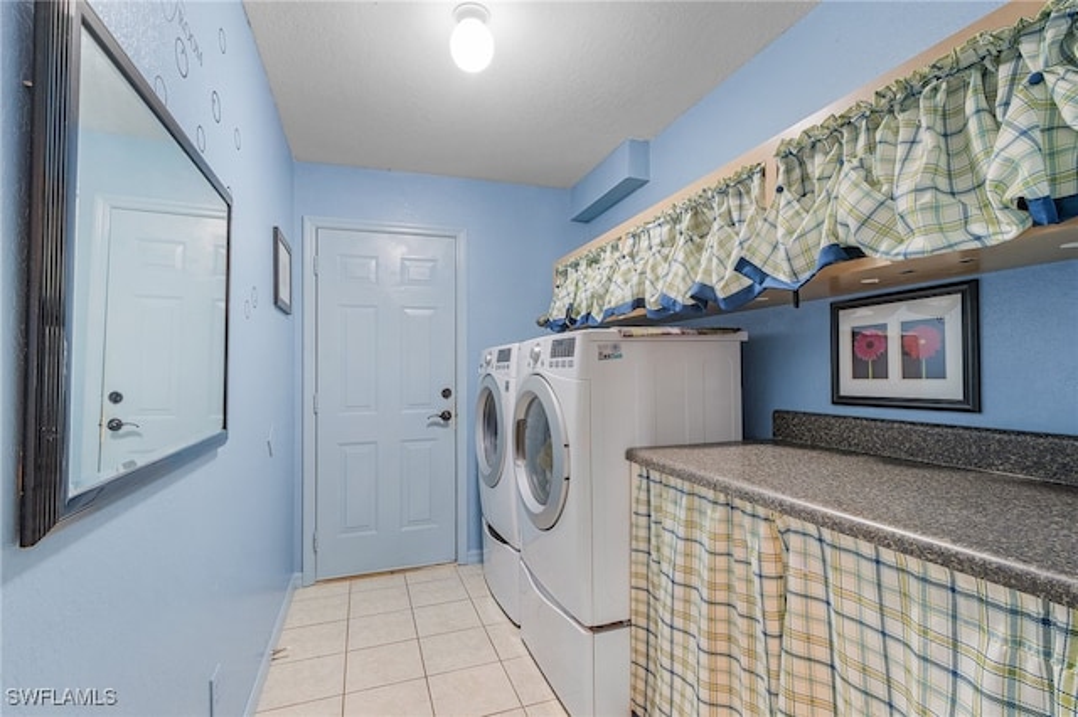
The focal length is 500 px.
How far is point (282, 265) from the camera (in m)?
2.336
